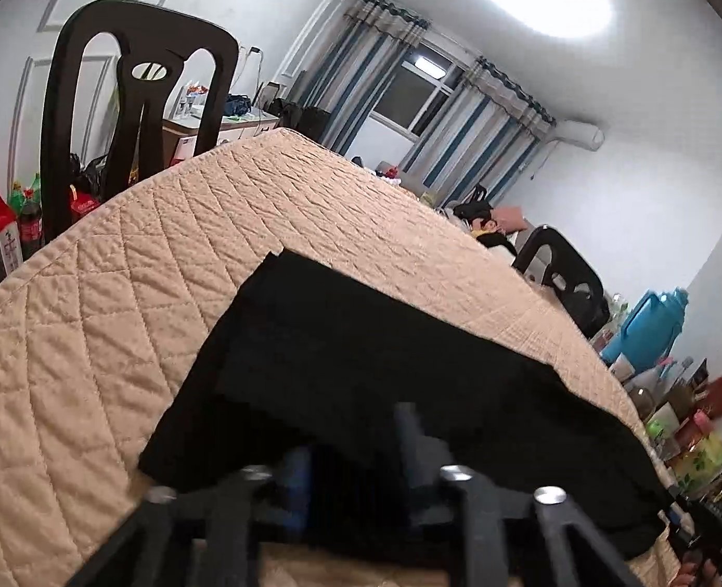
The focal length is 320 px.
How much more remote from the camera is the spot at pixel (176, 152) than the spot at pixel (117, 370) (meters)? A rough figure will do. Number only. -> 1.24
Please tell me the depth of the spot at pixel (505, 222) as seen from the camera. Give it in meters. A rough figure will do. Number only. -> 3.27
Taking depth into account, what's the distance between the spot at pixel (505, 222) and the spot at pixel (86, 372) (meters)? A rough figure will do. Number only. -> 3.72
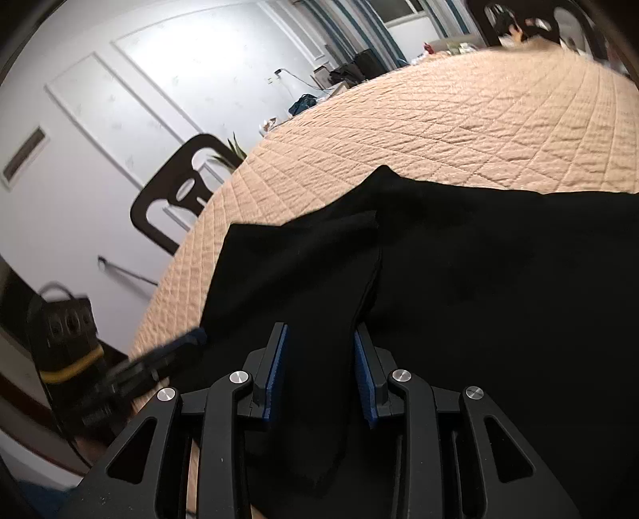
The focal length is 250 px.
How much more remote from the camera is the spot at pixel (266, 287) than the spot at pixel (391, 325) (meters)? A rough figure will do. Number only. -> 0.06
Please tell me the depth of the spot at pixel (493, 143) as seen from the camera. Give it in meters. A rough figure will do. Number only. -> 0.14
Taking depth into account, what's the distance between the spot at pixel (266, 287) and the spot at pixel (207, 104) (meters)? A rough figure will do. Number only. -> 1.99
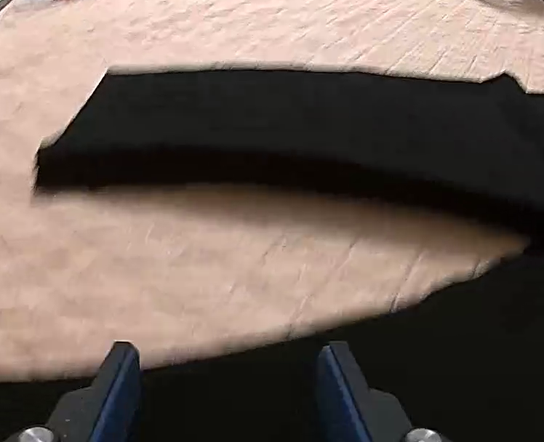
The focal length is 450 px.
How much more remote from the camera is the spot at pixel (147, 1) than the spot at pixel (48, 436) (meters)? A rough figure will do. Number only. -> 0.40
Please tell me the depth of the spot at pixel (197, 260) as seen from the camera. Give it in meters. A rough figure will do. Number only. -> 0.20
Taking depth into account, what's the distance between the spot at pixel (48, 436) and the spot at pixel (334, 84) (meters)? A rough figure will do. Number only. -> 0.29
